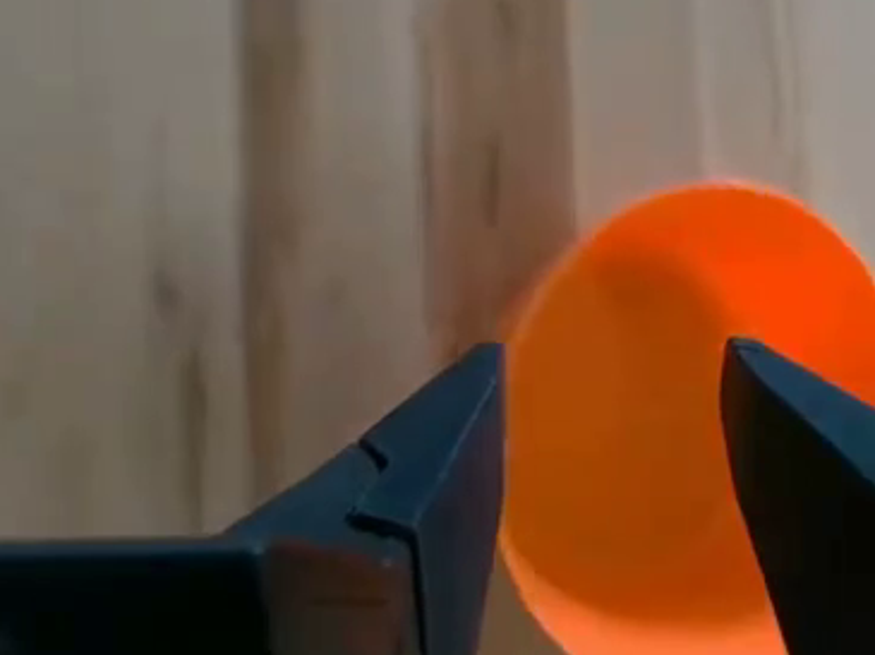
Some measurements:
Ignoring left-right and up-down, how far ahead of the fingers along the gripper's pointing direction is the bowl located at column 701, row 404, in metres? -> For the fingertips to be even with the bowl located at column 701, row 404, the arm must advance 0.106 m.
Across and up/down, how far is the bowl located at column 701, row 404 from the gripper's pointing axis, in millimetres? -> To center the bowl located at column 701, row 404 on the tool axis, the gripper moves 35 mm to the right and 73 mm down.
